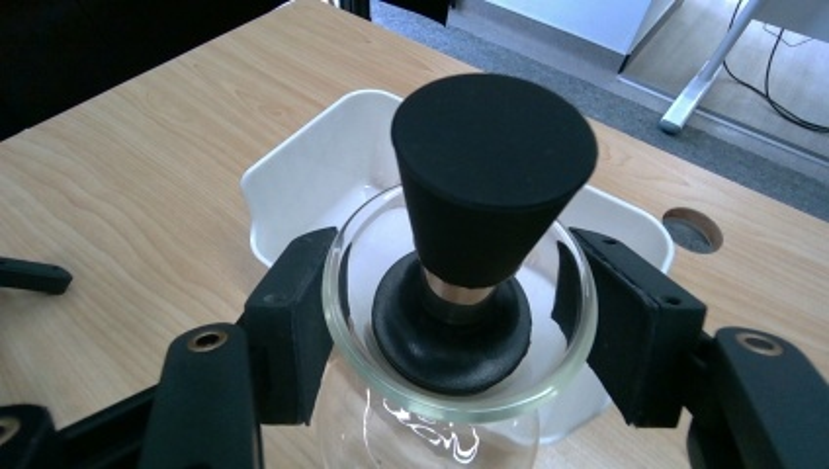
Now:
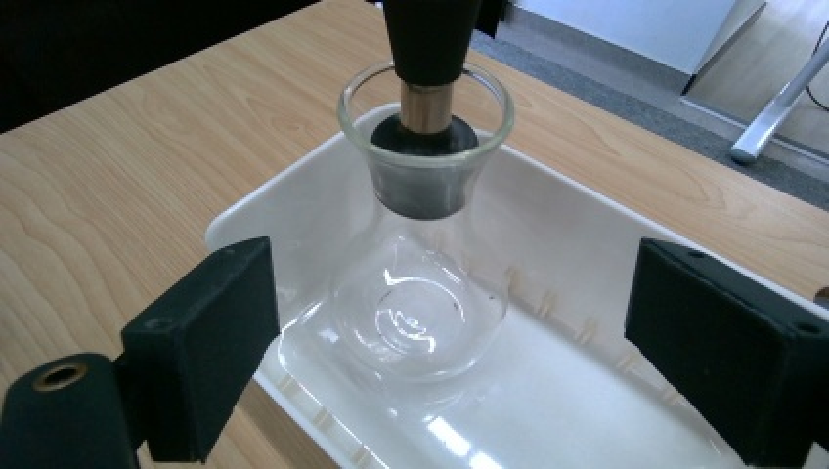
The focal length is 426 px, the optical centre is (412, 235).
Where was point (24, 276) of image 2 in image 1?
[80, 235]
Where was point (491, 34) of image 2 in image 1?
[443, 21]
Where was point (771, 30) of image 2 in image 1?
[695, 11]
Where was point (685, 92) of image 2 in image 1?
[621, 71]
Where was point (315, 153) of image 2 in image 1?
[308, 126]
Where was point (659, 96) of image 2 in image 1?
[599, 75]
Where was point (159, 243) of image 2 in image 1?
[183, 206]
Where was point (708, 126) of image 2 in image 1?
[642, 100]
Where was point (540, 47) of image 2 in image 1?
[490, 33]
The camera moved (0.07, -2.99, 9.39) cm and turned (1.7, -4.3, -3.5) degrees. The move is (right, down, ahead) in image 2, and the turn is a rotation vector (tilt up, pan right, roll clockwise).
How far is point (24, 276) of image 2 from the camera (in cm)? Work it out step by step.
In image 1: (80, 235)
Lens distortion: small
Without the rotation = (80, 235) rotated by (-1.7, 4.3, 3.5) degrees = (129, 229)
Disparity in x = 129 − 24 = 105 px
Pixels from centre = 129 − 412 = -283 px
Depth = (focal length × move right − pixels from centre × move ahead) / disparity = (426 × 0.07 − (-283) × 9.39) / 105 = (29.82 − (-2657.37)) / 105 = 2687.19 / 105 = 25.6 cm
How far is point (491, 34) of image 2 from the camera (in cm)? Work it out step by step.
In image 1: (443, 21)
Lens distortion: small
Without the rotation = (443, 21) rotated by (-1.7, 4.3, 3.5) degrees = (487, 38)
Disparity in x = 487 − 491 = -4 px, too small to triangulate
Estimated depth ≈ 130.7 cm
